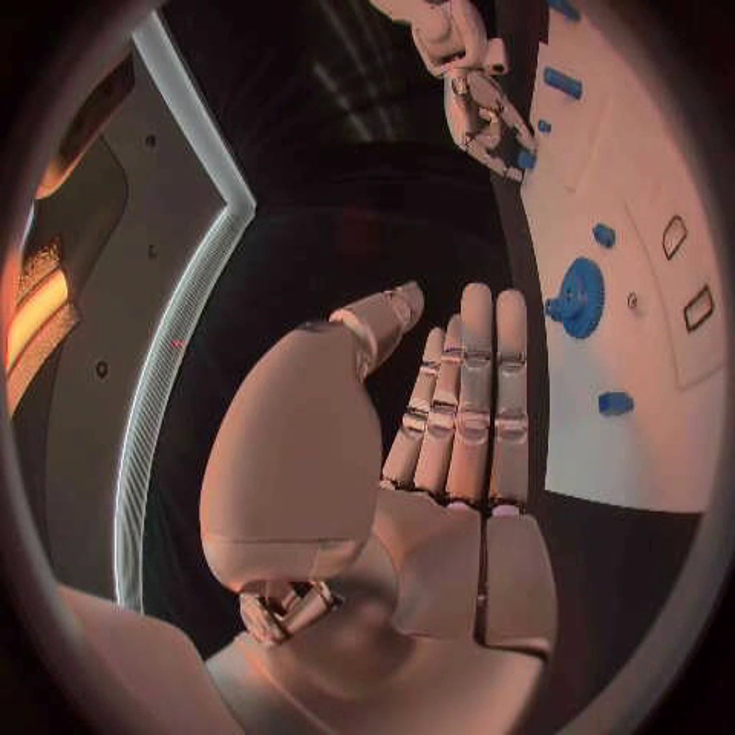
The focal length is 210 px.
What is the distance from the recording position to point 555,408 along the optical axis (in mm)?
176

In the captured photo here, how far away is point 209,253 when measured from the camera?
1445mm

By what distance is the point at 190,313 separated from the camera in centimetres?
143.3

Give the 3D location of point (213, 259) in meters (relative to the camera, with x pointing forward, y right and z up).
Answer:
(1.463, -1.458, 0.791)

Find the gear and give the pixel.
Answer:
(576,293)

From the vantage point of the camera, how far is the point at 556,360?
183 mm

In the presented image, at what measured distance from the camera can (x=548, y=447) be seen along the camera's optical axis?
0.176 meters

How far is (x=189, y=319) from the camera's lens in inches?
56.29

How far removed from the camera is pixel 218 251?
57.66 inches

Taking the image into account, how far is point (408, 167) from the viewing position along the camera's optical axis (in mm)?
899

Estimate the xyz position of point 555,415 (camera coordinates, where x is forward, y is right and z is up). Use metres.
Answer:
(0.174, 0.205, -0.044)
